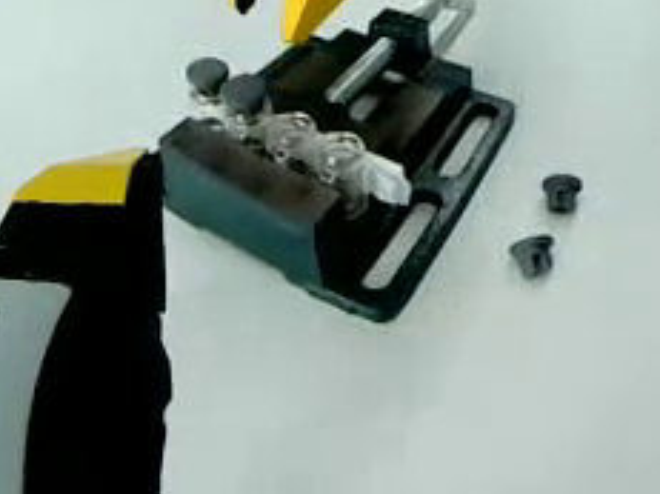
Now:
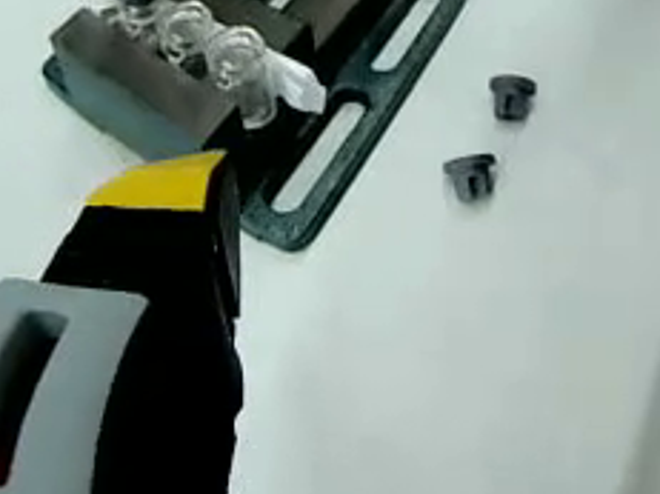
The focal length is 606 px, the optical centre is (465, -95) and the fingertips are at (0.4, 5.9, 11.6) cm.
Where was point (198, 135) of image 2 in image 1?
[302, 219]
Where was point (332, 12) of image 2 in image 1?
[406, 128]
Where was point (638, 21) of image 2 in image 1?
out of view
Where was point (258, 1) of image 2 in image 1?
[344, 116]
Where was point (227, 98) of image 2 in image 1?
[330, 190]
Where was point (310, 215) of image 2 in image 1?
[397, 292]
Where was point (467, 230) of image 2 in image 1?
[533, 299]
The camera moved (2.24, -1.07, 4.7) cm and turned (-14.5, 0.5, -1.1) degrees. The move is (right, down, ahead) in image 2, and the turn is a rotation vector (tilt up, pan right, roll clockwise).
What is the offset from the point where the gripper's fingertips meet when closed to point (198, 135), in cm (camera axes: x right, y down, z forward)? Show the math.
In image 1: (302, 219)
Lens distortion: too large to triangulate
Depth ≈ 16.2 cm
Right of the camera ≈ -8.1 cm
Down from the camera ≈ 7.0 cm
From the fingertips = (right, down, depth) − fingertips = (-8.1, 7.0, 16.2) − (0.4, 5.9, 11.6) = (-8.5, 1.1, 4.6) cm
Would closing now pinch that exact spot? no
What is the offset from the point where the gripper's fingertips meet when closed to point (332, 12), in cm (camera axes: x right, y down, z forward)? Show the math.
In image 1: (406, 128)
Lens distortion: small
Without the rotation = (406, 128) rotated by (14.5, -0.5, 1.1) degrees = (402, -35)
Shift in x = 402 − 332 = 70 px
Pixels from centre = 402 − 465 = -63 px
Depth = (focal length × move right − pixels from centre × move ahead) / shift = (606 × 2.24 − (-63) × 4.7) / 70 = (1357.44 − (-296.1)) / 70 = 1653.54 / 70 = 23.6 cm
Right of the camera ≈ -5.3 cm
Down from the camera ≈ 4.3 cm
From the fingertips = (right, down, depth) − fingertips = (-5.3, 4.3, 23.6) − (0.4, 5.9, 11.6) = (-5.7, -1.6, 12.0) cm
Would closing now pinch that exact spot? no
